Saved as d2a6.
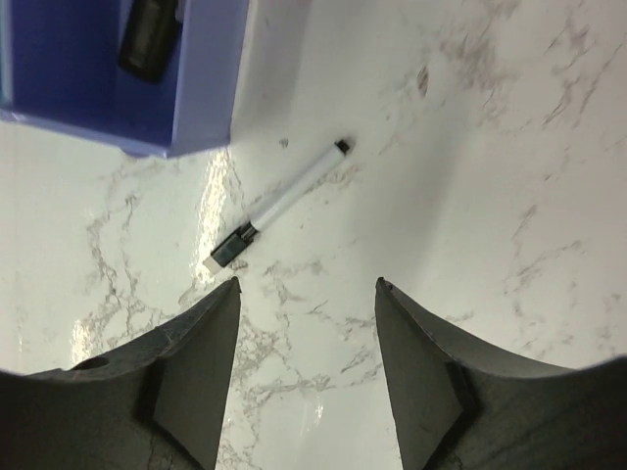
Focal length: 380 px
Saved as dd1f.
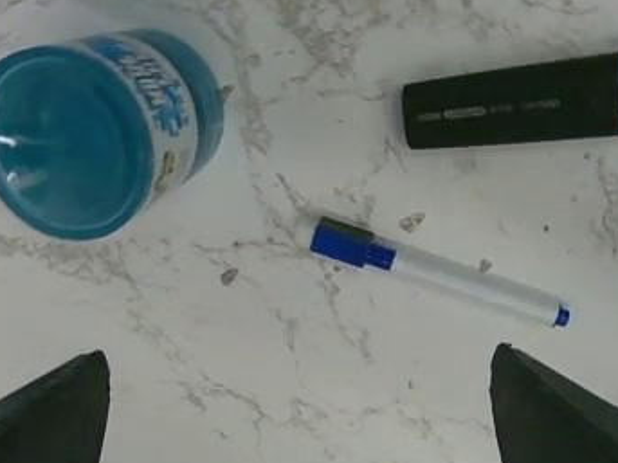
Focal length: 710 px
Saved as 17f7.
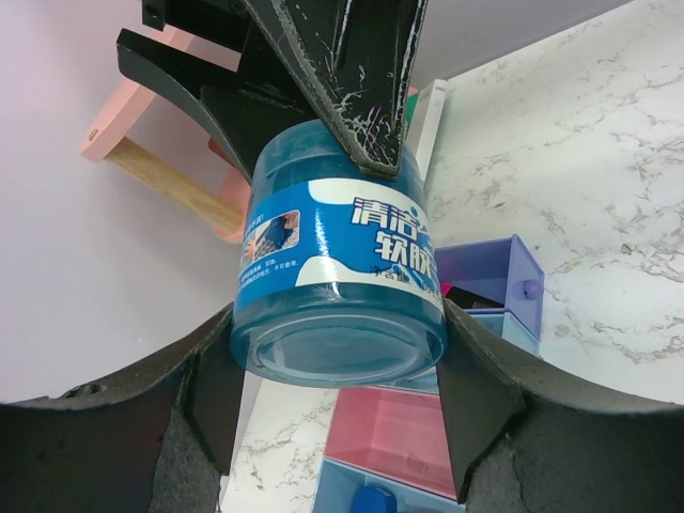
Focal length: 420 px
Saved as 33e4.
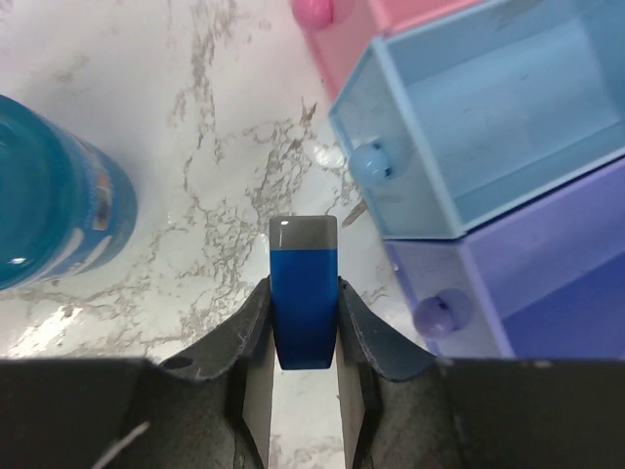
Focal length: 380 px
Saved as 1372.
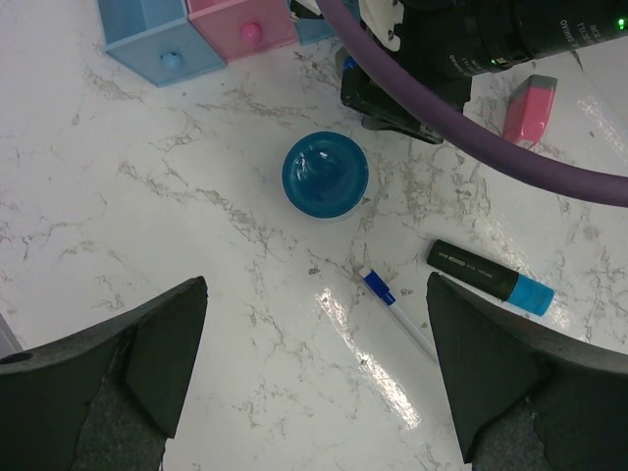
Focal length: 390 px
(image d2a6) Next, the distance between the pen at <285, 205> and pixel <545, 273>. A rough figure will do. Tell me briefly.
Around 15 centimetres, point to point.

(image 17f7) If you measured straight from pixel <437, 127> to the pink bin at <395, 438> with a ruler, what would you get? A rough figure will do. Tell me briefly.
Roughly 42 centimetres.

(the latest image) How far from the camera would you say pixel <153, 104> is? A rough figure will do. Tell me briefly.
Estimated at 38 centimetres.

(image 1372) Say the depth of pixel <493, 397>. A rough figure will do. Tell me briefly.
Close to 9 centimetres.

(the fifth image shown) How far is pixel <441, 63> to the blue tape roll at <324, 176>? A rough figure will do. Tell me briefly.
Around 11 centimetres.

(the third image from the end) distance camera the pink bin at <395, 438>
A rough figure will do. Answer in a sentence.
It's about 44 centimetres away.

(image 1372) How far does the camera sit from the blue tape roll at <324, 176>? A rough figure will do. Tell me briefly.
Close to 28 centimetres.

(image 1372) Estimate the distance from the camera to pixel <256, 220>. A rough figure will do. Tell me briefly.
About 36 centimetres.

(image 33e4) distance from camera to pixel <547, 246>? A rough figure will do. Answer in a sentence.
Its depth is about 22 centimetres.

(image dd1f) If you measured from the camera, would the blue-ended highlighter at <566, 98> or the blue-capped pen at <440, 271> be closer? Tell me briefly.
the blue-ended highlighter

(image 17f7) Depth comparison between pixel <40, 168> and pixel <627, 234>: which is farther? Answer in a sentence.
The farther one is pixel <40, 168>.

